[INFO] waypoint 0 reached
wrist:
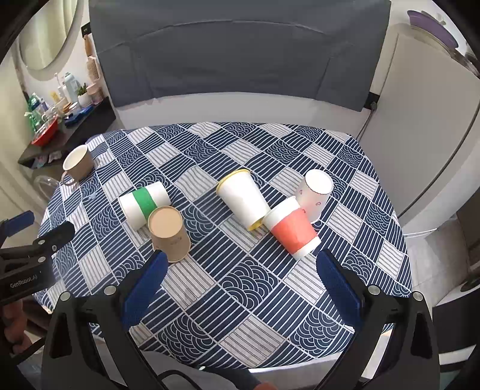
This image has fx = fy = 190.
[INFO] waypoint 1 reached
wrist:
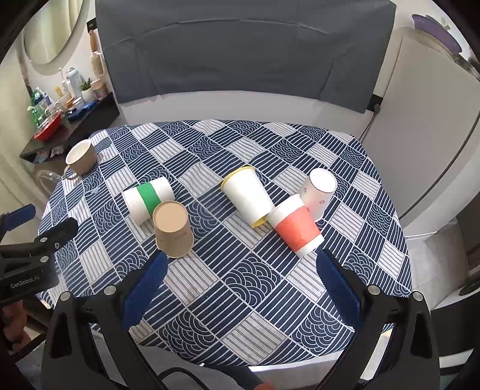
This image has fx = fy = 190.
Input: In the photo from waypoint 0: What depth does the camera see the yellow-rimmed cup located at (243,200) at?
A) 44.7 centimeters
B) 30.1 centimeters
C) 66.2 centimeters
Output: B
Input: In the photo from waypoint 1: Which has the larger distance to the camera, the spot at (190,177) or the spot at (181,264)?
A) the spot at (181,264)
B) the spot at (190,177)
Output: B
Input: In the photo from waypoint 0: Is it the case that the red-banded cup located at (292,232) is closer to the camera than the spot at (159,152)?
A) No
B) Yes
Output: B
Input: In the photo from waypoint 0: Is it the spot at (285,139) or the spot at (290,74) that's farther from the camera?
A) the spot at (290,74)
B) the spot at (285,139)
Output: A
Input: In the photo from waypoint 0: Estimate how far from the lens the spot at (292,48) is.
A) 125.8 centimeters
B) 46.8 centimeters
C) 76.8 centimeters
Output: B
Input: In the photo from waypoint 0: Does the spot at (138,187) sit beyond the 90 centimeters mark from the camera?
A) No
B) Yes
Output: A
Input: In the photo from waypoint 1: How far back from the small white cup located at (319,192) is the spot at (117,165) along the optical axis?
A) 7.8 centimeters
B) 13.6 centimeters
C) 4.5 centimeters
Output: B
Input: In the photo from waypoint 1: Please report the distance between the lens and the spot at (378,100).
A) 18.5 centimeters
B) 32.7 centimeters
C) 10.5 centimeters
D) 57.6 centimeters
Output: D
